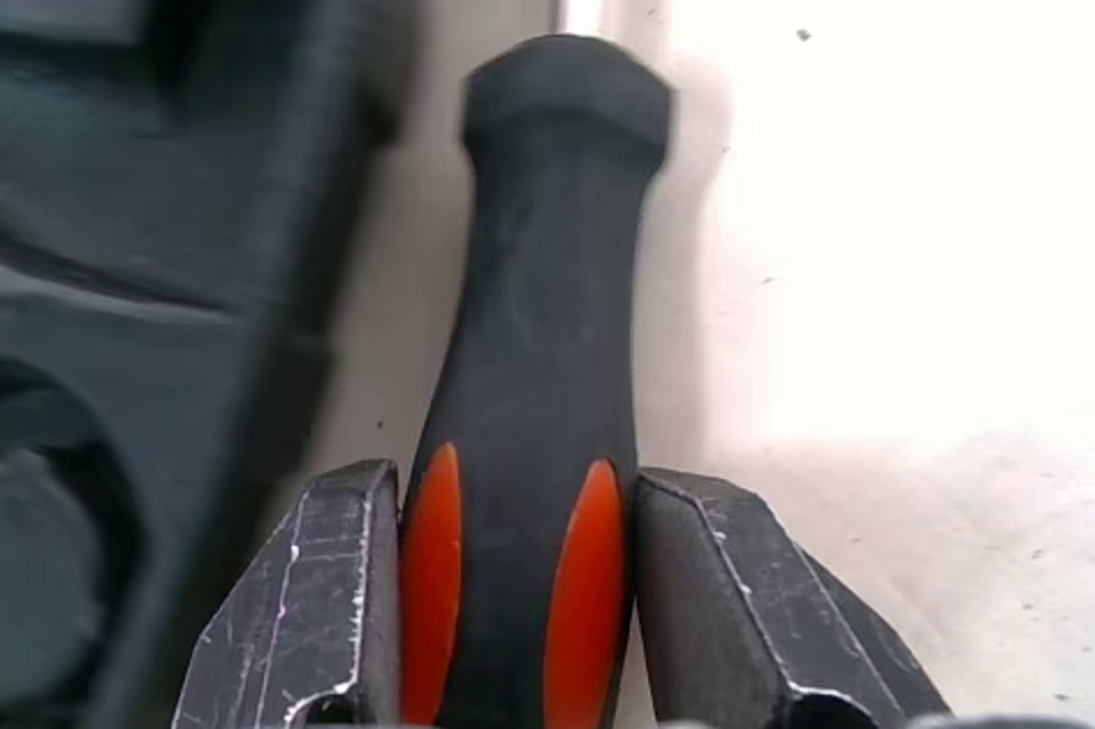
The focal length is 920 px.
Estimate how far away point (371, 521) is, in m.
0.080
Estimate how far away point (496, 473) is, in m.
0.087
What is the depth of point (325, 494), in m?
0.087
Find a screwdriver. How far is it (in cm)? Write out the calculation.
Position in the image: (517, 575)
Edges: (433, 400), (631, 416)
Apparent size = sqrt((631 - 433)**2 + (416 - 400)**2) = 199 px
Physical size ~ 2.0 cm
Depth = focal length * physical size / apparent size = 920 * 2.0 / 199 = 9.2 cm
